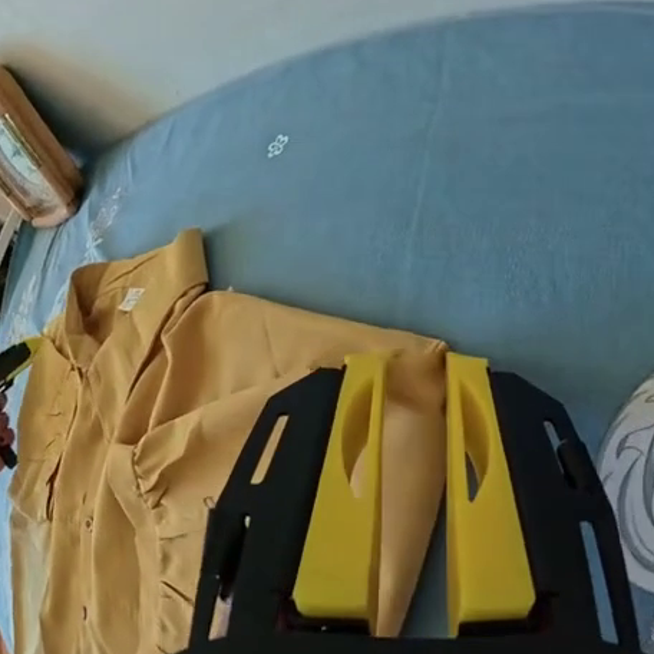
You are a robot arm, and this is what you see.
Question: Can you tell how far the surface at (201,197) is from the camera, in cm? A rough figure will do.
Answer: 48 cm.

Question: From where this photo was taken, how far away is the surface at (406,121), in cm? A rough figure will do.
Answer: 32 cm.

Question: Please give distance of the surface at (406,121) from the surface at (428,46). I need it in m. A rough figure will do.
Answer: 0.11 m.

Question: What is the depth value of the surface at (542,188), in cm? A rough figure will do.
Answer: 23 cm.

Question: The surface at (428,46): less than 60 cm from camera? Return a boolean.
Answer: True

